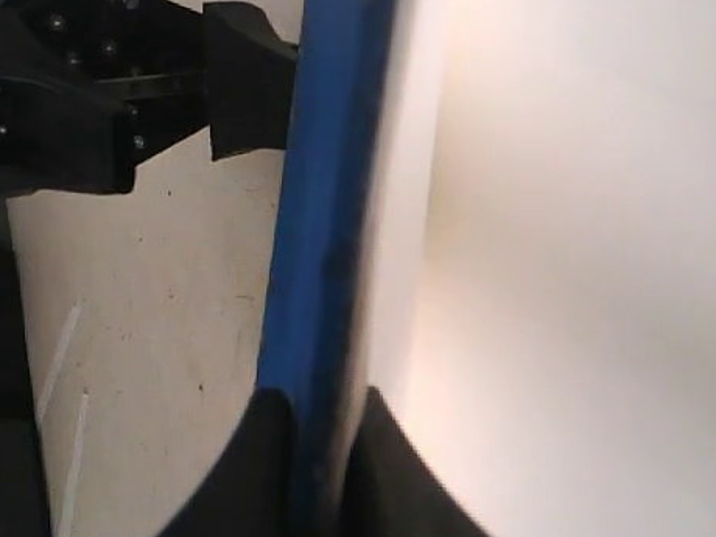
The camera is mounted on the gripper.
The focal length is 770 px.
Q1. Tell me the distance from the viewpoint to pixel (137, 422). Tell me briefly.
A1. 42.5 centimeters, roughly.

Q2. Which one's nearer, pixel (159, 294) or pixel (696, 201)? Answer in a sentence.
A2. The closer one is pixel (696, 201).

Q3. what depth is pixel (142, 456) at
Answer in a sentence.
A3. It's roughly 40.9 centimeters from the lens.

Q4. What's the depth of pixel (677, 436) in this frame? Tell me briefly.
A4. 16.4 centimeters.

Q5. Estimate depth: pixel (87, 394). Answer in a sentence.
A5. I'd estimate 51.1 centimeters.

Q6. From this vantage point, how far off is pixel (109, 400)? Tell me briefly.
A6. Somewhere near 46.9 centimeters.

